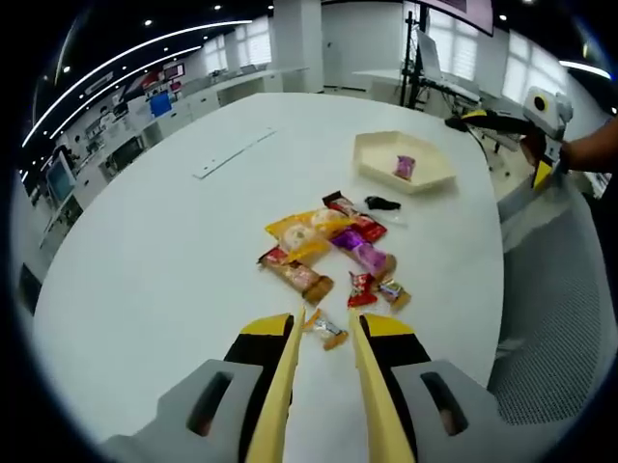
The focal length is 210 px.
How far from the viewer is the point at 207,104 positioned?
1728 mm

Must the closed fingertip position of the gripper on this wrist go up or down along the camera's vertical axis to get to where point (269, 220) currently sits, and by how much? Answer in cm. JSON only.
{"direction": "up", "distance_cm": 6.1}

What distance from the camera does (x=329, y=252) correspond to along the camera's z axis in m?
0.246

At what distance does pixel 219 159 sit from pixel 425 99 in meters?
2.264

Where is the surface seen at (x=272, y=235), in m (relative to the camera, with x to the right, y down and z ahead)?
(-0.063, 0.010, 0.245)

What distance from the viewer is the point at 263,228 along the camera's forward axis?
276 millimetres

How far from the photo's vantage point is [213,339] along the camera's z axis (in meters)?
0.173

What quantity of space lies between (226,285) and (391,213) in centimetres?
23.8

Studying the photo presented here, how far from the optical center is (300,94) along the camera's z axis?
0.862 meters

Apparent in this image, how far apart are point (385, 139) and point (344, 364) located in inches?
17.16

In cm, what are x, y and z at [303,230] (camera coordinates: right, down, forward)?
(-2.5, 0.2, 24.1)

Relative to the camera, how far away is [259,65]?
11.546 ft

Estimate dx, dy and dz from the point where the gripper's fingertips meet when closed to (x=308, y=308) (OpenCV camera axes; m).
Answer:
(-0.014, 0.033, 0.076)

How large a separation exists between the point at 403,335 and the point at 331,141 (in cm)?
45.0

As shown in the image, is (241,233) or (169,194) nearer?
(241,233)

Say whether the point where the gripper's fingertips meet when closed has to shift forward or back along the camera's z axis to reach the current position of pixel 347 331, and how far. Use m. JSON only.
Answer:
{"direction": "forward", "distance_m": 0.057}

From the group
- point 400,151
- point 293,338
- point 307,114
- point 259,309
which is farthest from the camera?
point 307,114

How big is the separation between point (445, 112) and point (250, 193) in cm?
244.8

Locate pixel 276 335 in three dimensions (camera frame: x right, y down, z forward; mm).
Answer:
(-21, 48, 81)

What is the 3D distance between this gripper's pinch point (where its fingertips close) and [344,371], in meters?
0.092

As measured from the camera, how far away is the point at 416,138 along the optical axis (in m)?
0.399

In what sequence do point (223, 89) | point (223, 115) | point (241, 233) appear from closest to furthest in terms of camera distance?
point (241, 233) → point (223, 115) → point (223, 89)

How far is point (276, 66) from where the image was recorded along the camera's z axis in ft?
10.579

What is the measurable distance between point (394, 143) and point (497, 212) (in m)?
0.277

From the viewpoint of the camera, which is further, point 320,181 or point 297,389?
point 320,181

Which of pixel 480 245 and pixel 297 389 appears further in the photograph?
pixel 480 245

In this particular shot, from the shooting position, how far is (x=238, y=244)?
10.16 inches
